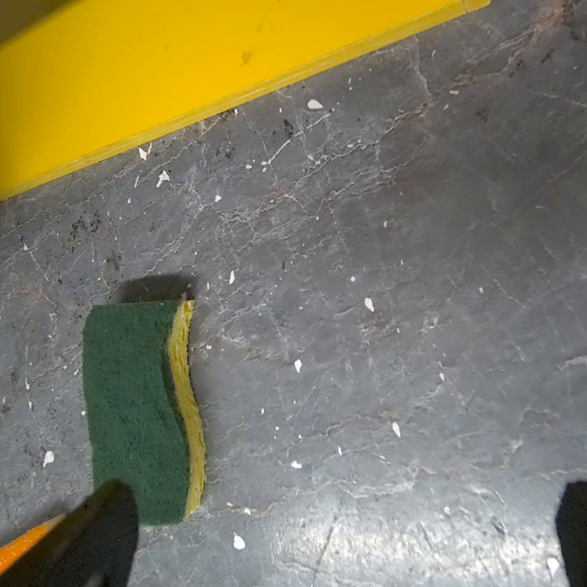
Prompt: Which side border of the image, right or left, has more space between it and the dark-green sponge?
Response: right

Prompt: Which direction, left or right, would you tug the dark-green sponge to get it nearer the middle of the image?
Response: right

